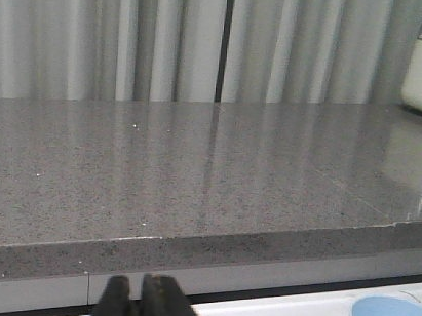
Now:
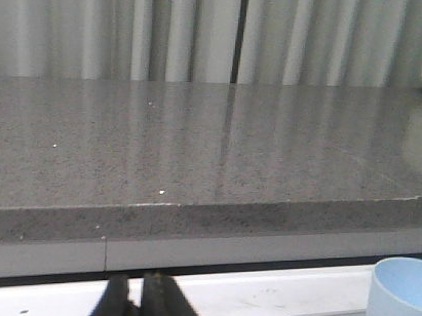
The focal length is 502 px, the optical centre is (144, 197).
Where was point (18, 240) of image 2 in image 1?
[0, 277]
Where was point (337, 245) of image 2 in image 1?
[318, 272]
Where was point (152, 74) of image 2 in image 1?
[137, 93]
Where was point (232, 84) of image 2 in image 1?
[216, 103]
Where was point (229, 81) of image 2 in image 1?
[213, 100]
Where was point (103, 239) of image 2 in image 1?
[85, 274]
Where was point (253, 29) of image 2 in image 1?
[235, 48]
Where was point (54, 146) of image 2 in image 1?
[38, 175]
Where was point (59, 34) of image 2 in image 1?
[43, 55]
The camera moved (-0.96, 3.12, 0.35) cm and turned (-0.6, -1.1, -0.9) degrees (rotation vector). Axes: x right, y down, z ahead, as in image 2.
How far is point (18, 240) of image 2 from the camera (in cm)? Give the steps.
In image 1: (0, 277)
Lens distortion: small
Corrected for the turn = (0, 277) rotated by (0.6, 1.1, 0.9) degrees = (9, 269)
Shift in y = 269 - 240 = 29 px
Pixels from centre = 269 - 197 = 72 px
Depth = (focal length × move down - pixels from centre × move ahead) / shift = (502 × 3.12 - 72 × 0.35) / 29 = (1566.24 - 25.2) / 29 = 1541.04 / 29 = 53.1 cm
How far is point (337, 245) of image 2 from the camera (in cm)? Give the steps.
In image 1: (318, 272)
Lens distortion: small
Corrected for the turn = (318, 272) rotated by (0.6, 1.1, 0.9) degrees = (327, 270)
Shift in y = 270 - 245 = 25 px
Pixels from centre = 270 - 197 = 73 px
Depth = (focal length × move down - pixels from centre × move ahead) / shift = (502 × 3.12 - 73 × 0.35) / 25 = (1566.24 - 25.55) / 25 = 1540.69 / 25 = 61.6 cm
